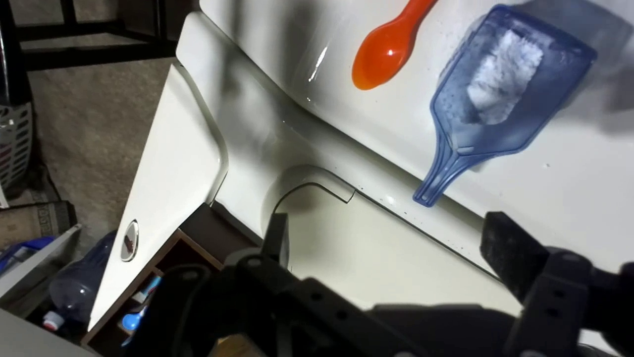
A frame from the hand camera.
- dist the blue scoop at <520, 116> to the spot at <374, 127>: 116 millimetres
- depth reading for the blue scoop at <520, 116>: 229 millimetres
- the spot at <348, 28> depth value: 280 millimetres
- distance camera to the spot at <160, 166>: 459 millimetres
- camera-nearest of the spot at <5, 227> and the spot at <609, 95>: The spot at <609, 95>
